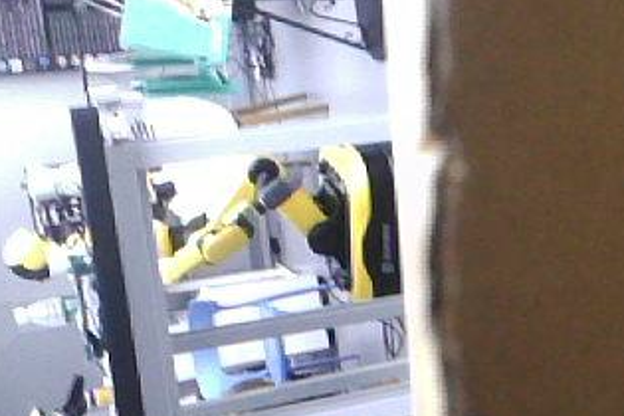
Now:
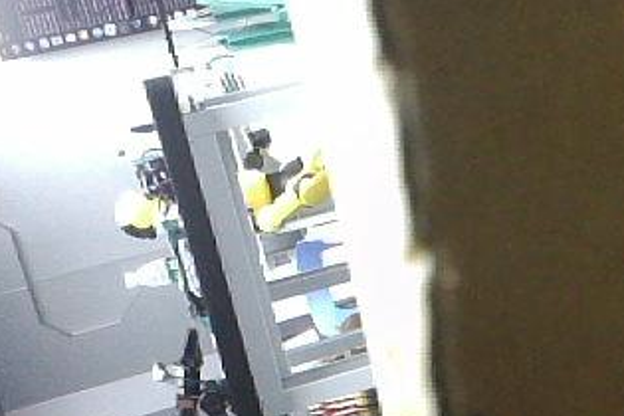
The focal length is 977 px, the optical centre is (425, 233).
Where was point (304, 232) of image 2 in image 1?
[196, 293]
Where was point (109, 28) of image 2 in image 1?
[15, 63]
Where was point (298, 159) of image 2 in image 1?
[203, 215]
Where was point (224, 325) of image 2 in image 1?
[122, 369]
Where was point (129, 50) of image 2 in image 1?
[34, 88]
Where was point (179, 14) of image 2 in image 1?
[96, 56]
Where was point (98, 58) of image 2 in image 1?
out of view
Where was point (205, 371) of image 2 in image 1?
out of view
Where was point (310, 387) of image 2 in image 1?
out of view
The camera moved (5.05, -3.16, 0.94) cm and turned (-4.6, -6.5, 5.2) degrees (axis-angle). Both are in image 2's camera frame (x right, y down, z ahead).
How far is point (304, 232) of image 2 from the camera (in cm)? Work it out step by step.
In image 1: (196, 293)
Lens distortion: small
Without the rotation = (196, 293) rotated by (4.6, 6.5, -5.2) degrees = (313, 229)
Disparity in x = 313 - 304 = 9 px, too small to triangulate
Estimated depth: about 354.6 cm
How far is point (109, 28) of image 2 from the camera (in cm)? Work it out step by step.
In image 1: (15, 63)
Lens distortion: small
Without the rotation = (15, 63) rotated by (4.6, 6.5, -5.2) degrees = (118, 22)
Disparity in x = 118 - 109 = 9 px, too small to triangulate
Estimated depth: about 451.4 cm
